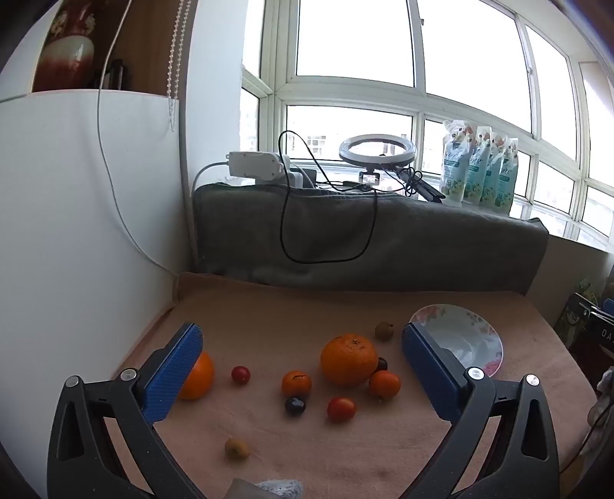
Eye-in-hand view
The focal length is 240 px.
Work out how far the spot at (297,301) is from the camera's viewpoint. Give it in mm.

The spot at (297,301) sits about 432 mm away.

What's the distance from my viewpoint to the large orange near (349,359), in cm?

That's 25.7 cm.

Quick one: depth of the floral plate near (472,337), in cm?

Maybe 31.2 cm.

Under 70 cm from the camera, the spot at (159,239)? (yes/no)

yes

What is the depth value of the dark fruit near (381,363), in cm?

The dark fruit near (381,363) sits about 28.8 cm away.

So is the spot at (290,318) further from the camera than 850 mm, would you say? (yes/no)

no

